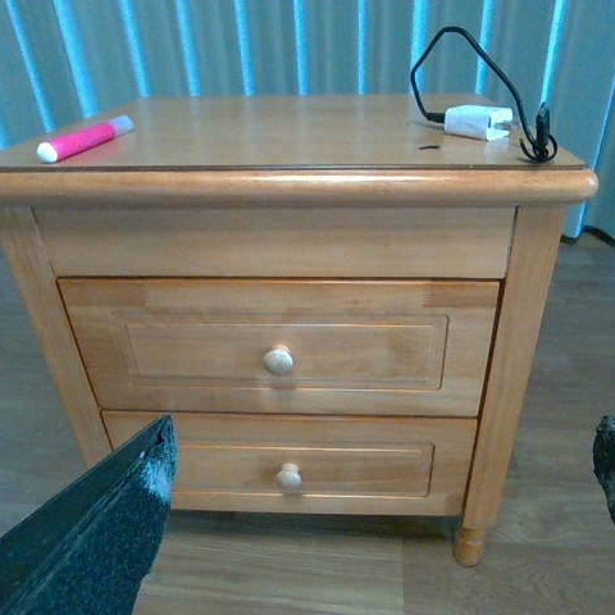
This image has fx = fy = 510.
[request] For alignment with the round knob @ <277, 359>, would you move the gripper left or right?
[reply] left
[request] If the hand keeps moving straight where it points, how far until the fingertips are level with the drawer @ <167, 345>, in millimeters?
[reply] approximately 305mm
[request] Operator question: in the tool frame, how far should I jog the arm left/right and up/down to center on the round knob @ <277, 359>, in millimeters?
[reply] left 58mm and down 185mm
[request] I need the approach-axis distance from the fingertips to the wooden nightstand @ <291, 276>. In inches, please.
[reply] approximately 11.8in
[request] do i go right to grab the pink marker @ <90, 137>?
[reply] no
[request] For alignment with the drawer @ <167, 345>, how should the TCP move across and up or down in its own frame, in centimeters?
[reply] left 15.9cm and down 18.4cm
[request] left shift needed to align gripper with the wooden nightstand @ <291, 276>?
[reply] yes
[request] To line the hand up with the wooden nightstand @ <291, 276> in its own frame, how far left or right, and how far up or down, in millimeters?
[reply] left 44mm and down 112mm
